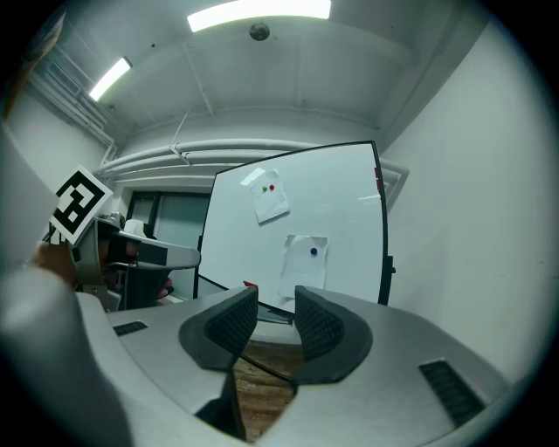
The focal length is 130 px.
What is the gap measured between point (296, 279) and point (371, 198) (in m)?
0.502

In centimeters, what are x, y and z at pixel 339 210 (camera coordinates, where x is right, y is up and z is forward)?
(27.2, 4.5, 56.8)

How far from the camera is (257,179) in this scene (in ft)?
2.736

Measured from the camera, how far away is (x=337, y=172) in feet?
1.991

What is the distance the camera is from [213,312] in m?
0.061

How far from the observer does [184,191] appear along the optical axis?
184.9 centimetres

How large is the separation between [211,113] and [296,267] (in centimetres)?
259.9

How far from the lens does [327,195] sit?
60.6 centimetres

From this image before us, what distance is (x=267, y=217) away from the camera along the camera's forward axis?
73.1cm

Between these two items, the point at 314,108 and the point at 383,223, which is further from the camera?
the point at 314,108

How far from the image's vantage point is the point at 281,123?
1.691 meters

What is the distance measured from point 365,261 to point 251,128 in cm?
209.3

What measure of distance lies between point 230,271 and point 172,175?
1.957m

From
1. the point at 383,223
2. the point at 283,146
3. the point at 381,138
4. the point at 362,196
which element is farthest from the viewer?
the point at 381,138

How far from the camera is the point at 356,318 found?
49mm

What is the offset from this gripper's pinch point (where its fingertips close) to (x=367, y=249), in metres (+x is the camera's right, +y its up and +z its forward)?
(0.369, -0.065, 0.374)

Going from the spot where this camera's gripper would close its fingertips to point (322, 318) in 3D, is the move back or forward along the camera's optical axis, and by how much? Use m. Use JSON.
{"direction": "back", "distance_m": 0.043}

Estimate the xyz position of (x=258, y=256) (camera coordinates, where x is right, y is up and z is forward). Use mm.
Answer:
(-117, -196, 707)

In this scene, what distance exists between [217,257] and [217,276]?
0.133 metres

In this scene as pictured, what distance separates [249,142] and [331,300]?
1311 mm

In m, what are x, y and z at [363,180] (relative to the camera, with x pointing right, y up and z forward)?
(0.394, 0.189, 0.542)

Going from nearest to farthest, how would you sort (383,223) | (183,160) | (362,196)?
1. (383,223)
2. (362,196)
3. (183,160)

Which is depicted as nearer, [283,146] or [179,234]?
[283,146]

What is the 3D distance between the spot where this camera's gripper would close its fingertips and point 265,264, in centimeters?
59.7

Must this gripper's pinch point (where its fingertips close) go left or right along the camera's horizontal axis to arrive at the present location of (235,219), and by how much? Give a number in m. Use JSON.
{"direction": "left", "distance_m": 0.283}

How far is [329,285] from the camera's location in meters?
0.512
